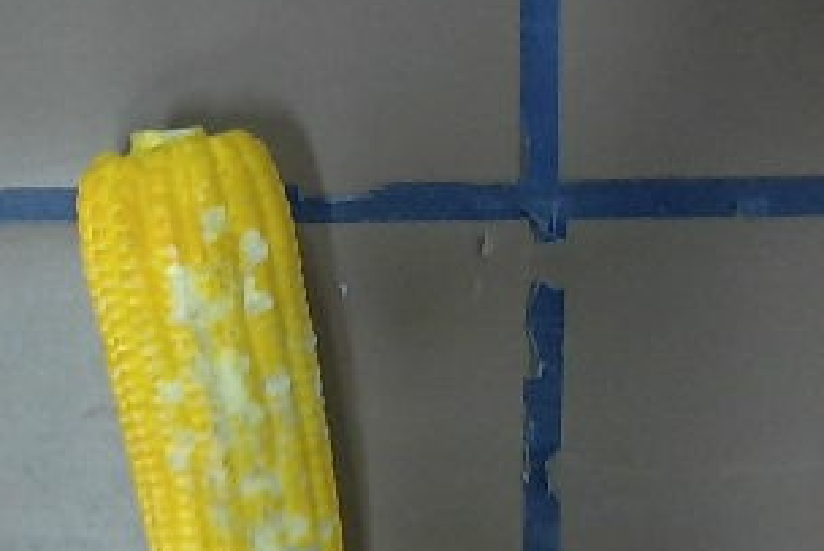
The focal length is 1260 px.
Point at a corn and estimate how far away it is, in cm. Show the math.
Pixel: (182, 221)
Opposite edges: (140, 505), (332, 466)
Apparent span = sqrt((332 - 140)^2 + (505 - 466)^2) = 196 px
Actual span: about 4.7 cm
Distance from the camera = focal length * actual span / apparent span = 1260 * 4.7 / 196 = 30.2 cm
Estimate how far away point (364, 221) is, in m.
0.325
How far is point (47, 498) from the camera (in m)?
0.344
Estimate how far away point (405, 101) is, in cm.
31.9
